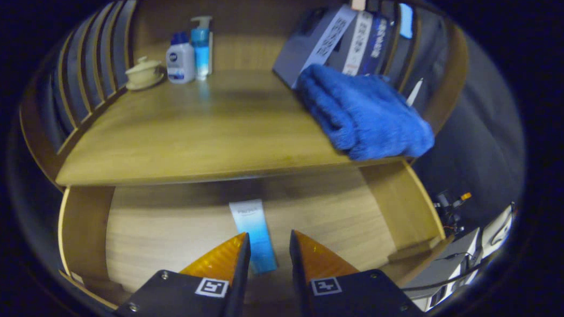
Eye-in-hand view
- how far away is the spot at 402,100 from the blue-and-white tube at 253,232
- about 31cm
- The blue towel at 365,114 and the open drawer at 161,227: which one is nearer to the camera?
- the blue towel
- Okay, how far behind the counter at 193,135 does the spot at 230,64 sit?
- about 18cm
